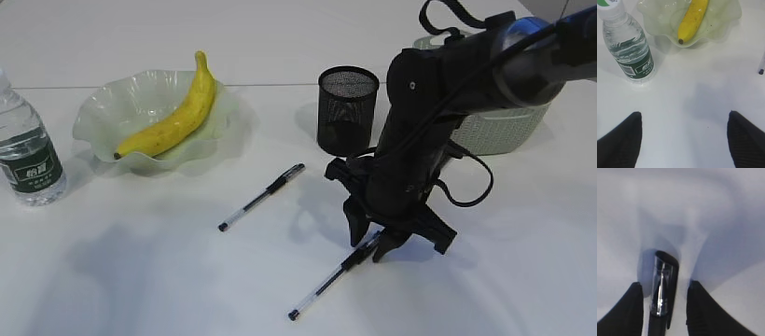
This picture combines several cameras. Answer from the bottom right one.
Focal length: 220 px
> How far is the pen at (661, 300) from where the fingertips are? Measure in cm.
It's 0.7 cm.
